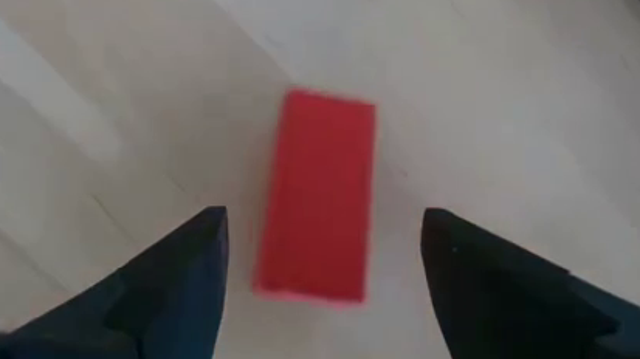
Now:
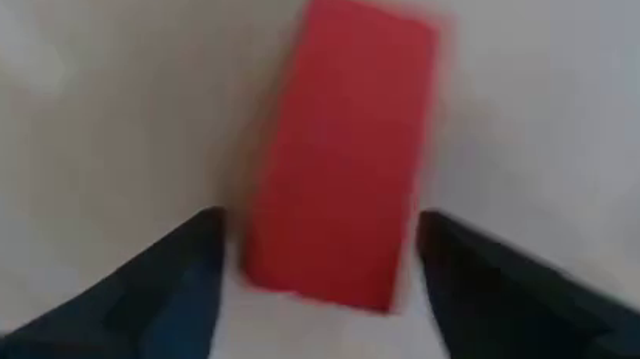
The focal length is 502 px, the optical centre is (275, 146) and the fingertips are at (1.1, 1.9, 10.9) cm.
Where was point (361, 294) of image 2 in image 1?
[341, 287]
